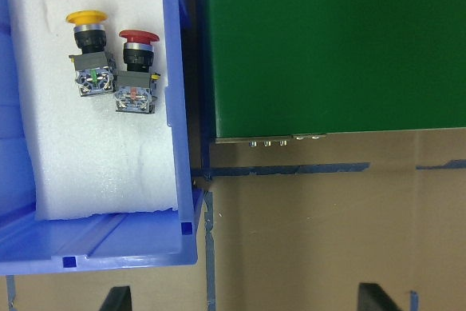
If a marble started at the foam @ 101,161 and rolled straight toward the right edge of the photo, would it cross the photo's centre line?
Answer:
yes
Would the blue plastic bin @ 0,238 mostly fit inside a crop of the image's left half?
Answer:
yes
